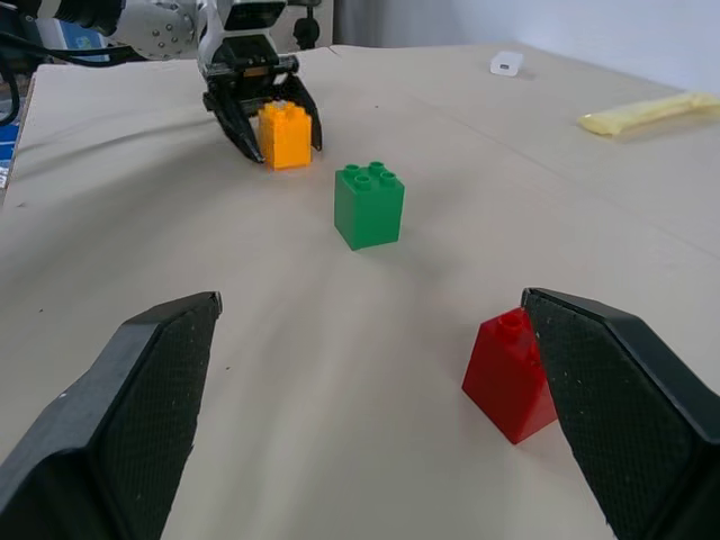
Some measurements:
Between the red cube at (511, 372) and the spot at pixel (632, 223), the object deeper in the scene is the spot at pixel (632, 223).
The spot at pixel (35, 73) is more remote from the camera than the spot at pixel (473, 282) by 30 cm.
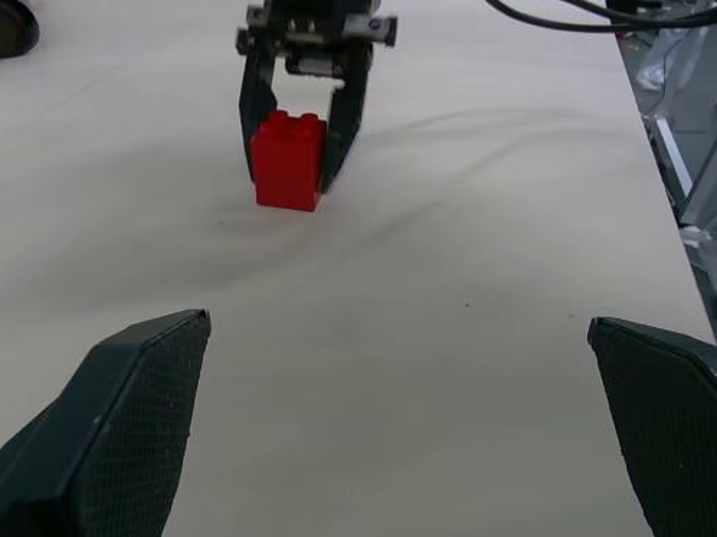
Between the spot at pixel (704, 493) and the spot at pixel (258, 105), the object deeper in the scene is the spot at pixel (258, 105).
The spot at pixel (2, 2) is more remote from the camera than the spot at pixel (32, 444) by 43 cm.
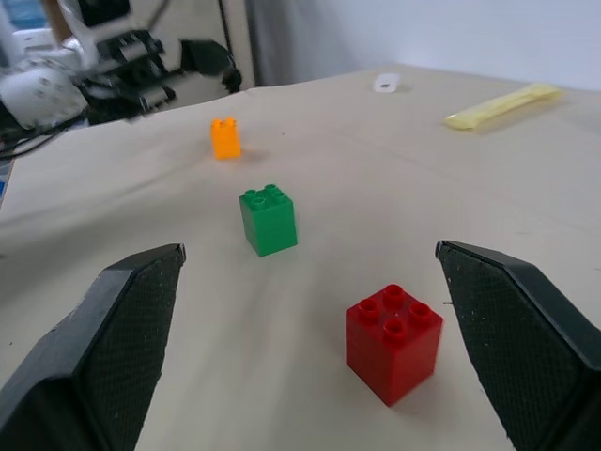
Between the green cube at (269, 219) and the orange-yellow cube at (224, 137), the object deeper in the scene is the orange-yellow cube.
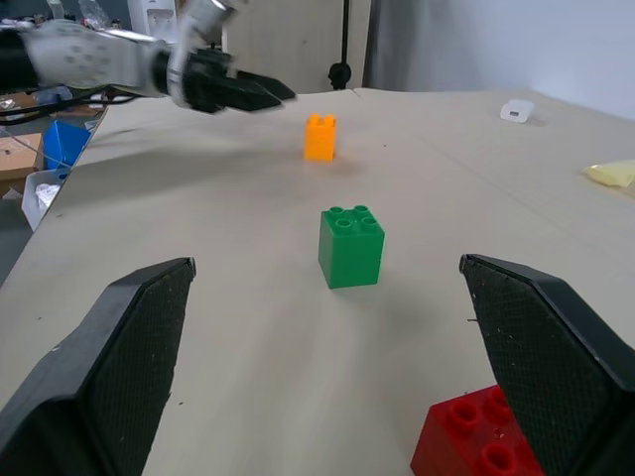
Between the green cube at (349, 245) and the red cube at (478, 438), the object deeper in the scene is the green cube.
